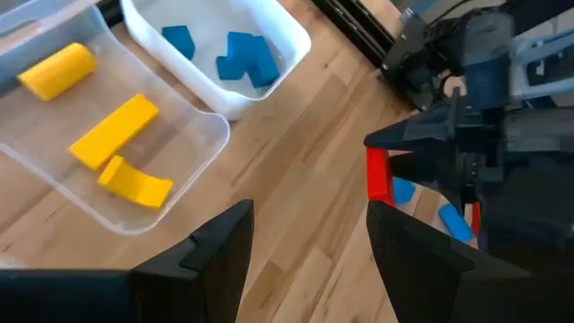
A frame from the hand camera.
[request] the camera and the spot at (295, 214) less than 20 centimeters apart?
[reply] no
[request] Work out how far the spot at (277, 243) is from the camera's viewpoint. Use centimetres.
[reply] Looks like 36.5 centimeters.
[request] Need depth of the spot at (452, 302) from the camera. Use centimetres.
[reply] The spot at (452, 302) sits about 6.2 centimeters away.
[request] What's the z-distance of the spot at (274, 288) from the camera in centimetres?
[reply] About 34.9 centimeters.
